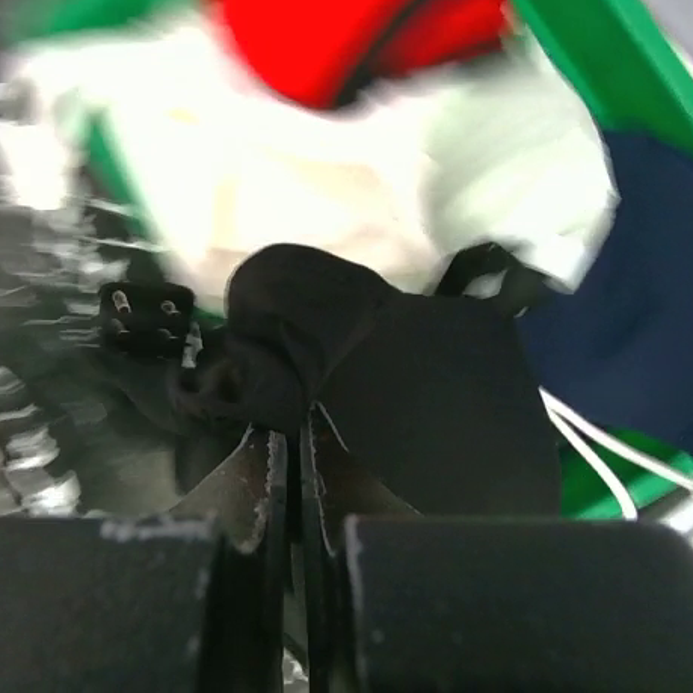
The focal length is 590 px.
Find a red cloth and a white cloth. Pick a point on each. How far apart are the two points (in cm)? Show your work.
Red cloth: at (317, 32), depth ~ 27.3 cm
White cloth: at (449, 160), depth ~ 26.4 cm
Offset across the image ~ 8.6 cm
Depth offset = 27.3 - 26.4 = 0.9 cm
Distance = sqrt(offset across the image**2 + depth offset**2) = sqrt(8.6**2 + 0.9**2) = 8.6 cm
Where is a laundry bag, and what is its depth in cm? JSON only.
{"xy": [603, 40], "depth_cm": 29.0}
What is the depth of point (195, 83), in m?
0.295
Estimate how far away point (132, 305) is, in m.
0.361
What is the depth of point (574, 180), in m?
0.253
